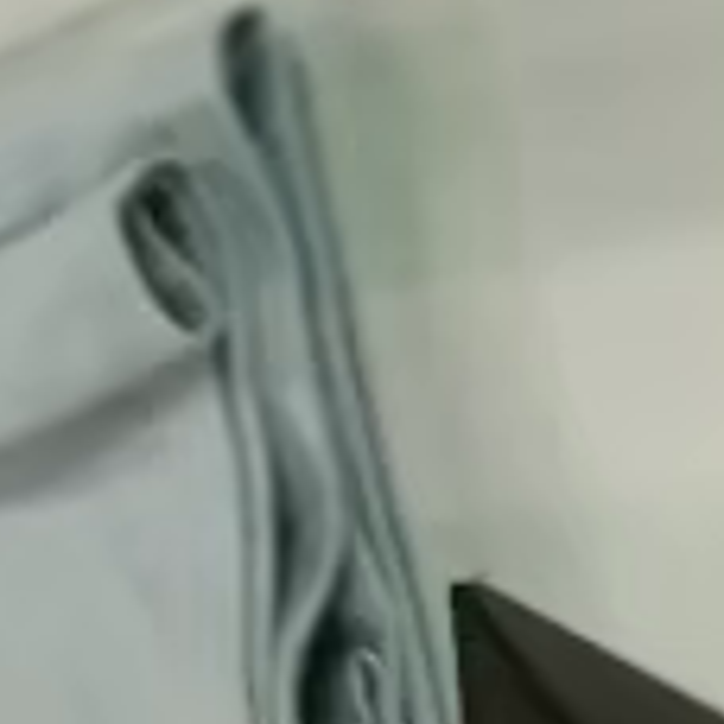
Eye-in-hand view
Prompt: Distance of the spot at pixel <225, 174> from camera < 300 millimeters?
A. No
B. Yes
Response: B

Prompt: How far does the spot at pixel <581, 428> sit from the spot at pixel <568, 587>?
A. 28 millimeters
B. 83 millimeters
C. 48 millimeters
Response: A

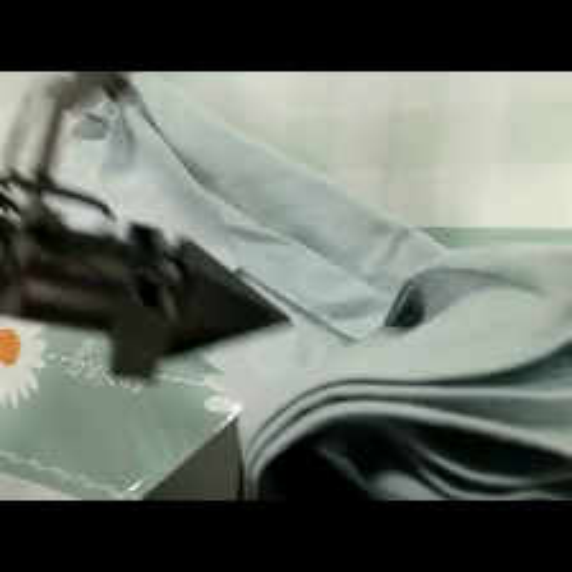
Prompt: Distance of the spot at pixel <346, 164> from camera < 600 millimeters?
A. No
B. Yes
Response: B

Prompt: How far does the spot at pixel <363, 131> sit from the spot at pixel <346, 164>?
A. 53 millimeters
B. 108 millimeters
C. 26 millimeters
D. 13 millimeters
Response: C

